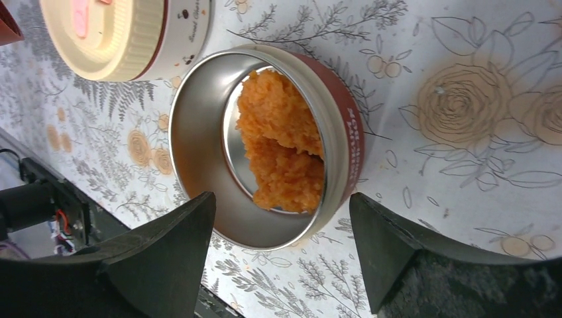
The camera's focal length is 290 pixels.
**What direction, left or right, puts the gripper in line with the cream lid at (104, 32)?**
Left

**What forward advance puts the fingertips level with the cream-lidded bowl at (209, 161), in meters?**
0.051 m

**In order to align with the cream-lidded bowl at (209, 161), should the arm translate left or right?**
Left

